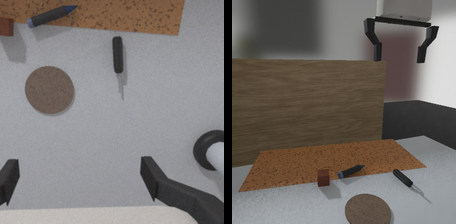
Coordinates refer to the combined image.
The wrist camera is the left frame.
- Could you estimate how far point (71, 16) is from the camera? Answer in a sentence.
- The distance between the lens and point (71, 16) is 410 millimeters.
- Depth-wise, the cube at (2, 26) or the coaster at (49, 89): which comes first? Answer in a sentence.
- Out of the cube at (2, 26) and the coaster at (49, 89), closest to the camera is the cube.
- Tell me how far into the scene the marker at (50, 15) sits, measured from the camera. Answer in a sentence.
- From the viewpoint of this photo, the marker at (50, 15) is 390 millimeters away.
- Please tell me the depth of point (37, 161) as seen from the camera. Answer in a sentence.
- The camera depth at point (37, 161) is 498 millimeters.
- Need to know the nearer one: point (93, 22) or point (131, 121). Answer in a sentence.
- Of the two, point (93, 22) and point (131, 121), the one nearest the camera is point (93, 22).
- What distance separates point (90, 195) from the camera? Answer in a sentence.
- From the lens, point (90, 195) is about 543 millimeters away.
